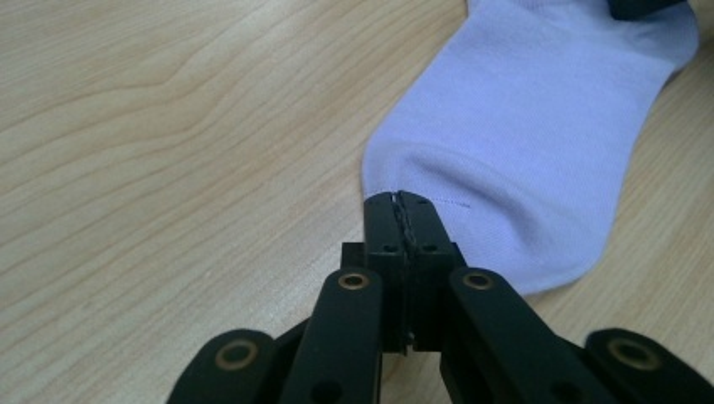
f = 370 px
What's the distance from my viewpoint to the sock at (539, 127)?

126 mm

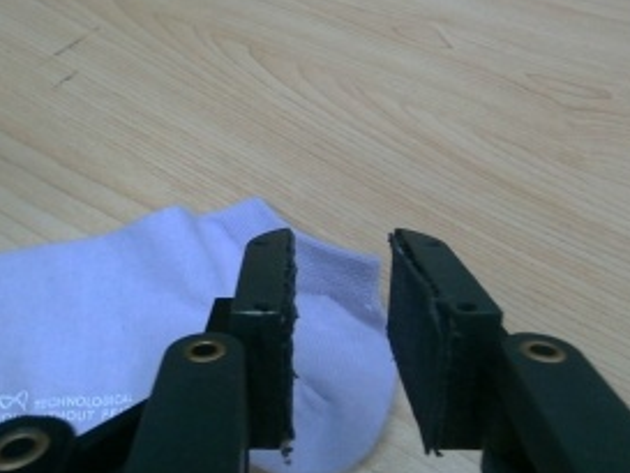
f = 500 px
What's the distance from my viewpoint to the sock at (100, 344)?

152 mm

